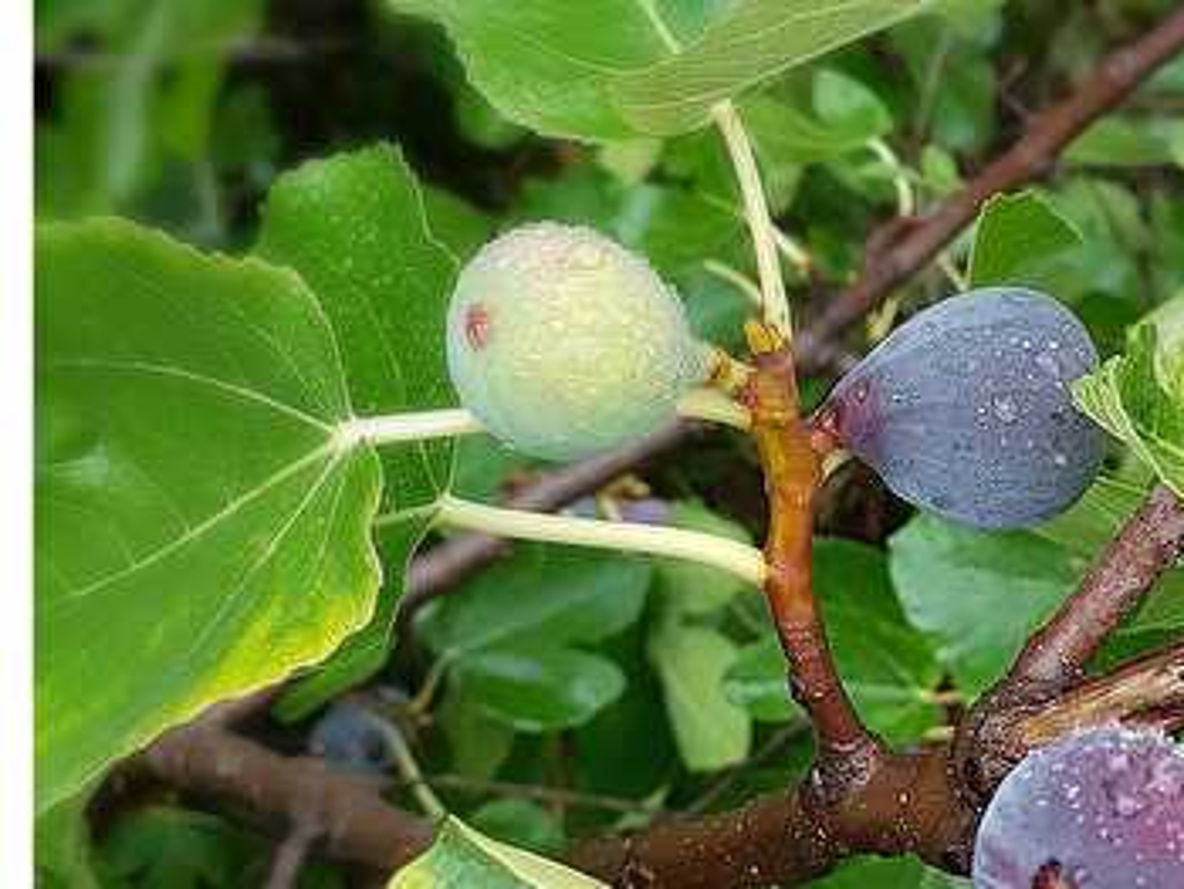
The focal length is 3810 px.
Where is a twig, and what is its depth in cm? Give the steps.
Pixel: (796, 559)
Edge pixels: (759, 326), (837, 789)
Size in pixels = sqrt((837 - 759)**2 + (789 - 326)**2) = 470 px
Physical size ~ 8.2 cm
Distance from the camera = focal length * physical size / size in pixels = 3810 * 8.2 / 470 = 66.5 cm
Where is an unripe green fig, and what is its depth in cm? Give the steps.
Pixel: (570, 343)
Edge pixels: (454, 295), (688, 390)
Size in pixels = sqrt((688 - 454)**2 + (390 - 295)**2) = 253 px
Physical size ~ 4.2 cm
Distance from the camera = focal length * physical size / size in pixels = 3810 * 4.2 / 253 = 63.2 cm
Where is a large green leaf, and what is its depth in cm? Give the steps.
Pixel: (184, 491)
Edge pixels: (157, 735), (197, 255)
Size in pixels = sqrt((197 - 157)**2 + (735 - 255)**2) = 482 px
Physical size ~ 8.4 cm
Distance from the camera = focal length * physical size / size in pixels = 3810 * 8.4 / 482 = 66.4 cm
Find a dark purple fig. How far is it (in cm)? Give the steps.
Pixel: (975, 410)
Edge pixels: (823, 410), (1101, 430)
Size in pixels = sqrt((1101 - 823)**2 + (430 - 410)**2) = 279 px
Physical size ~ 4.8 cm
Distance from the camera = focal length * physical size / size in pixels = 3810 * 4.8 / 279 = 65.5 cm
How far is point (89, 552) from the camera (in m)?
0.66
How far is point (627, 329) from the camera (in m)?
0.64
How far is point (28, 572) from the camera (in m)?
0.66
